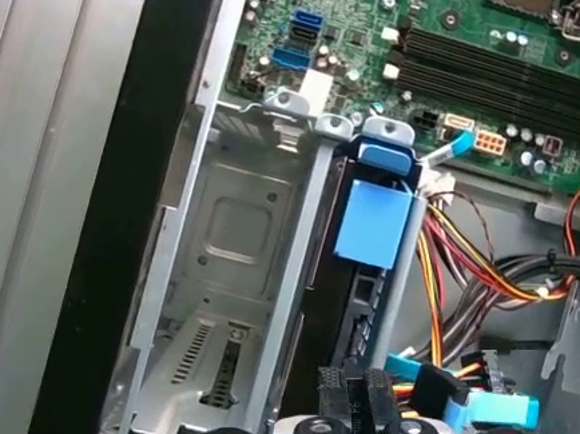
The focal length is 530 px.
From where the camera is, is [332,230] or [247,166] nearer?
[332,230]

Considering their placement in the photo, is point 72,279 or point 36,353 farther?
point 36,353

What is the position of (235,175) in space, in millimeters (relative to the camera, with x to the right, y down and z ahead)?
(-33, -26, 331)

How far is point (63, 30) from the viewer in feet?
1.07

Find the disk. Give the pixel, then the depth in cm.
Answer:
(358, 301), 18.3 cm

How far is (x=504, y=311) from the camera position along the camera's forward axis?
13.29 inches

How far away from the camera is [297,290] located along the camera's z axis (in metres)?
0.18

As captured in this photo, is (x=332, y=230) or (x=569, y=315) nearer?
(x=332, y=230)

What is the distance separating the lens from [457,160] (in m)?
0.32

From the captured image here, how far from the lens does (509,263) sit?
0.950 feet

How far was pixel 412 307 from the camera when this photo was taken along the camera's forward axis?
0.34 meters

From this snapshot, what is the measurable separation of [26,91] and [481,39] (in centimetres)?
28.3

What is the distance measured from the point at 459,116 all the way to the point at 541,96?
0.06 metres

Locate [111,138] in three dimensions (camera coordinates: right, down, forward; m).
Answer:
(-0.052, -0.023, 0.157)

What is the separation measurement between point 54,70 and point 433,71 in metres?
0.23

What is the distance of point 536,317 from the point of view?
33.7 centimetres

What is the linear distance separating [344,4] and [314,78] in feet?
0.27

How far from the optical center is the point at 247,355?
0.28m
